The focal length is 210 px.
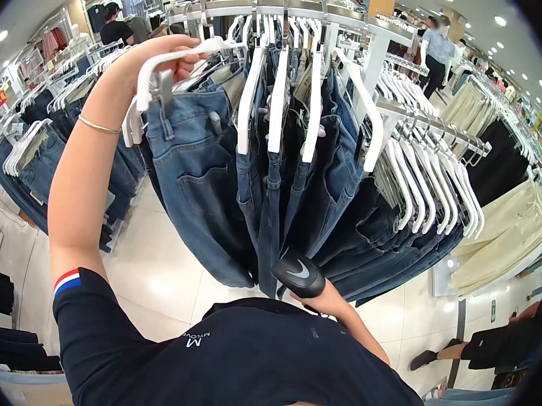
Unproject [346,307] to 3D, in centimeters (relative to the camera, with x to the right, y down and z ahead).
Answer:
(14.9, 20.3, 34.8)

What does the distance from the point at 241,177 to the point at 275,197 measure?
61mm

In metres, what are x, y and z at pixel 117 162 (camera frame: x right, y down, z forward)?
(-1.060, -0.286, 1.135)

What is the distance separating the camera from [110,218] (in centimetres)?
118.6

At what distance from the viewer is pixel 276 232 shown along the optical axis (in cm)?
39.3

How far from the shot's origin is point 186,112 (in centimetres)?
23.5

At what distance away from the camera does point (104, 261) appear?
1219mm

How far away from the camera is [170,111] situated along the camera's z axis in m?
0.213

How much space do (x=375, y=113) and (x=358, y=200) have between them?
0.381 m

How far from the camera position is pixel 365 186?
54.6cm

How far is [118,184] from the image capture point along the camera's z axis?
3.871 feet

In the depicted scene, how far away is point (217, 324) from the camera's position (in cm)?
26.4

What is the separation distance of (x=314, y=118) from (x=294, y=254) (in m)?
0.256

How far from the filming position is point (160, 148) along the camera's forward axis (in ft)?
0.738

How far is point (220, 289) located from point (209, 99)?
4.100 feet

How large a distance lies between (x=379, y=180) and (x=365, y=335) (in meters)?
0.349

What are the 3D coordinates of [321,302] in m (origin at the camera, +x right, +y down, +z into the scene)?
(0.098, 0.187, 0.352)
